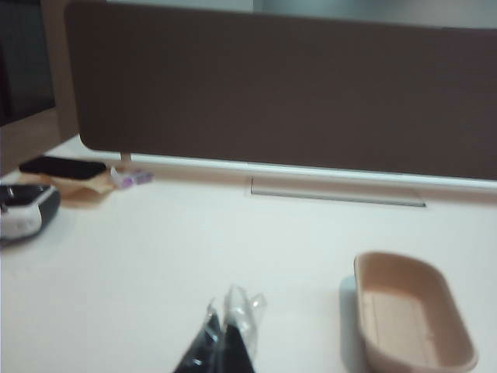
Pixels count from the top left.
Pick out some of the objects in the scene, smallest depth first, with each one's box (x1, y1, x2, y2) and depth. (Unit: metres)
1. beige plastic tray: [354, 253, 478, 373], 0.444 m
2. black and white device: [0, 184, 61, 240], 0.535 m
3. dark brown divider panel: [65, 2, 497, 180], 0.788 m
4. black smartphone: [19, 156, 106, 180], 0.810 m

